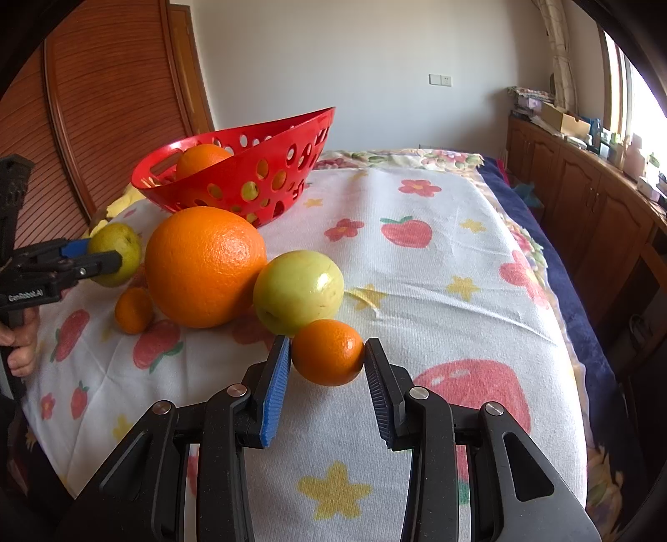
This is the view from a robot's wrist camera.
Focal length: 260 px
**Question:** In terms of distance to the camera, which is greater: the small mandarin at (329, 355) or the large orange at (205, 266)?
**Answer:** large orange

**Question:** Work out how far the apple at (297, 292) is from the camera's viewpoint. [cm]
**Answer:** 12.9

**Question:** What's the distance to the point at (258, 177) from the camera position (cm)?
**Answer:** 19.1

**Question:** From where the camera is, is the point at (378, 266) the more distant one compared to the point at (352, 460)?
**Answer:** yes

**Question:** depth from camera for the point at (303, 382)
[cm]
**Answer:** 13.3

